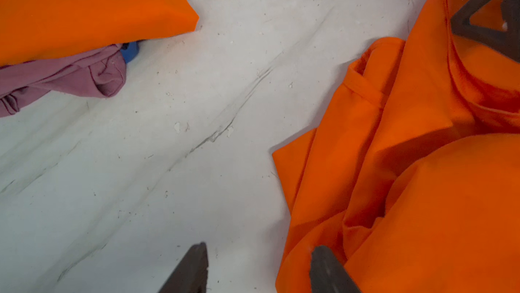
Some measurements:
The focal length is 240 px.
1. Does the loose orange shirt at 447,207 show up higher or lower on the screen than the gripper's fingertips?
higher
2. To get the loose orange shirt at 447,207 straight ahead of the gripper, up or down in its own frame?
down
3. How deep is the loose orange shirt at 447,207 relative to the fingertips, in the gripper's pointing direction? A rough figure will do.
2 in
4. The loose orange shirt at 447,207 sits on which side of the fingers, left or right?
right
